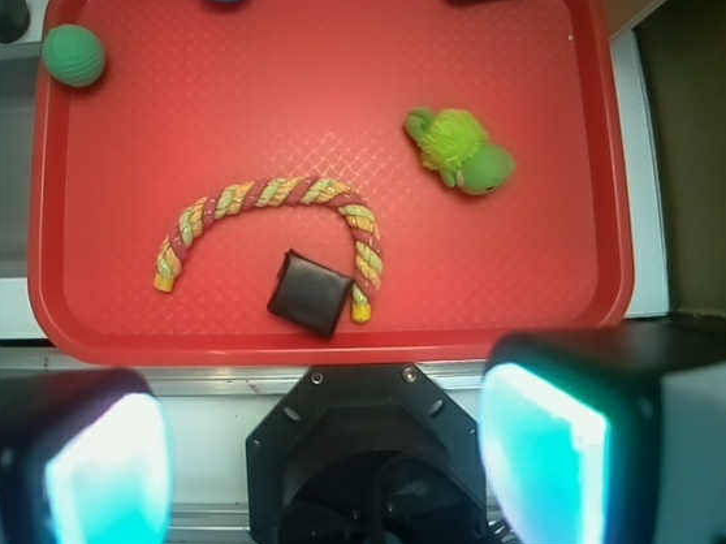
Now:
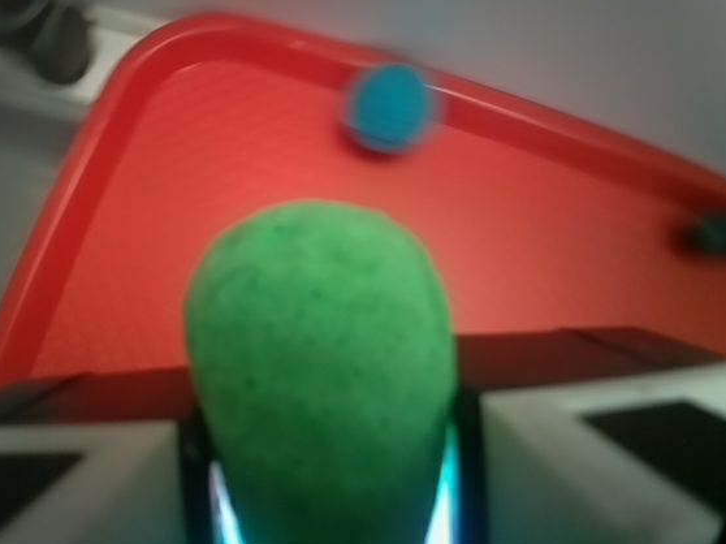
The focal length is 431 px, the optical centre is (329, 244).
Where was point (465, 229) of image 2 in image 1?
[301, 34]
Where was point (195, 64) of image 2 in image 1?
out of view
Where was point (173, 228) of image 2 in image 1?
[118, 97]
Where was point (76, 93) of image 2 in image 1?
[28, 39]
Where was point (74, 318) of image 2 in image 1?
[79, 171]
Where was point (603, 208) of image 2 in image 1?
out of view
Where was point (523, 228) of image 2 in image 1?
[340, 20]
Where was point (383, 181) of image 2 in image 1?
[239, 22]
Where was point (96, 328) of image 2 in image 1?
[94, 172]
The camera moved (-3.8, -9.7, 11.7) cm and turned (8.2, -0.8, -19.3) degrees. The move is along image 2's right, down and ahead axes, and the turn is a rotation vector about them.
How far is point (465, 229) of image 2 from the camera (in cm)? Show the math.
In image 1: (301, 34)
Lens distortion: small
Without the rotation = (301, 34) rotated by (-8.2, 0.8, 19.3) degrees = (365, 108)
Shift in y = 108 - 229 = -121 px
Pixels from centre = 108 - 244 = -136 px
Depth = (focal length * move down - pixels from centre * move ahead) / shift = (431 * (-9.7) - (-136) * 11.7) / (-121) = (-4180.7 - (-1591.2)) / (-121) = -2589.5 / (-121) = 21.4 cm
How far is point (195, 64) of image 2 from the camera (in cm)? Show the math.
In image 1: out of view, so can't triangulate
Depth by eye ≈ 21.6 cm
